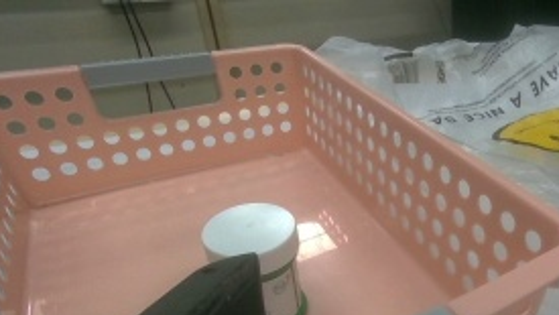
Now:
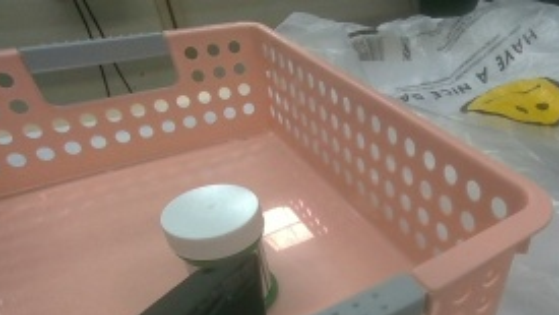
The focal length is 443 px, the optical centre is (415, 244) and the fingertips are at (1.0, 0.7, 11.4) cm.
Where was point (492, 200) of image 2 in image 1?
[527, 232]
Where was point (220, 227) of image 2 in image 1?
[258, 246]
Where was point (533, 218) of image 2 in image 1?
out of view
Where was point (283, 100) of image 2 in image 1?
[320, 120]
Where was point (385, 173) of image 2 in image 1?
[418, 198]
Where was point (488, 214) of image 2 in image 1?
[522, 246]
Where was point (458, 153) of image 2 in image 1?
[493, 184]
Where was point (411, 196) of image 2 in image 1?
[444, 222]
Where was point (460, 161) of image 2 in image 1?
[495, 192]
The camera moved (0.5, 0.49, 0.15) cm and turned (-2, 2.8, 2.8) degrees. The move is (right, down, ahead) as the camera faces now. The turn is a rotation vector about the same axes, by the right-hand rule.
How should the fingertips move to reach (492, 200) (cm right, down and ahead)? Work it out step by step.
Match in image 1: (527, 232)
Lens distortion: small
With the camera's turn undone = (527, 232) rotated by (2, -2.8, -2.8) degrees = (503, 212)
Disparity in y = 212 - 200 = 12 px
Pixels from centre = 212 - 244 = -32 px
Depth = (focal length · move down - pixels from centre · move ahead) / disparity = (443 · 0.49 - (-32) · 0.15) / 12 = (217.07 - (-4.8)) / 12 = 221.87 / 12 = 18.5 cm
Right of the camera = (x - centre x) · depth / focal length = (492 - 415) · 18.5 / 443 = 3.2 cm
Down from the camera = (y - centre y) · depth / focal length = (200 - 244) · 18.5 / 443 = -1.8 cm
From the fingertips = (right, down, depth) - fingertips = (3.2, -1.8, 18.5) - (1.0, 0.7, 11.4) = (2.2, -2.5, 7.1) cm
Is that point where the fingertips would close? no
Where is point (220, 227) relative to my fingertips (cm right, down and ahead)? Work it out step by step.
Match in image 1: (258, 246)
Lens distortion: small
With the camera's turn undone = (258, 246) rotated by (2, -2.8, -2.8) degrees = (233, 239)
Disparity in x = 233 - 220 = 13 px
Pixels from centre = 233 - 415 = -182 px
Depth = (focal length · move right - pixels from centre · move ahead) / disparity = (443 · 0.5 - (-182) · 0.15) / 13 = (221.5 - (-27.3)) / 13 = 248.8 / 13 = 19.1 cm
Right of the camera = (x - centre x) · depth / focal length = (220 - 415) · 19.1 / 443 = -8.4 cm
Down from the camera = (y - centre y) · depth / focal length = (227 - 244) · 19.1 / 443 = -0.7 cm
From the fingertips = (right, down, depth) - fingertips = (-8.4, -0.7, 19.1) - (1.0, 0.7, 11.4) = (-9.4, -1.4, 7.7) cm
Is that point where the fingertips would close? no
